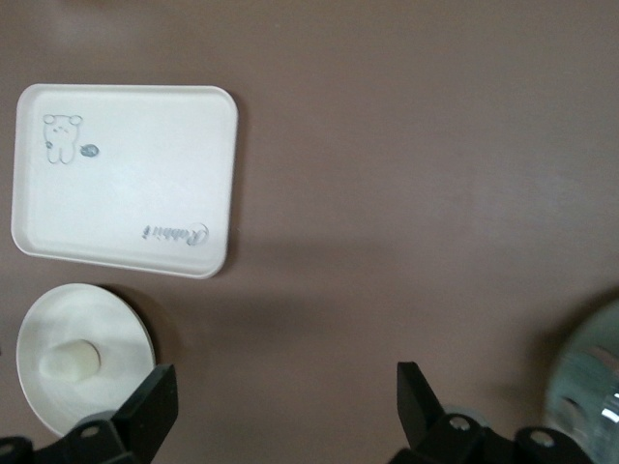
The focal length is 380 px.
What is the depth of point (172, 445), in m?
0.461
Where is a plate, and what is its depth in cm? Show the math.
Position in the image: (123, 171)
Edge pixels: (115, 266), (129, 86)
Size in the image = √((129 − 115)² + (266 − 86)²) = 181 px
Real size ≈ 22.3 cm
Depth = focal length × real size ÷ size in the image = 380 × 22.3 ÷ 181 = 46.8 cm
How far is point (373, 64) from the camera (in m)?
0.394
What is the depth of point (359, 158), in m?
0.400
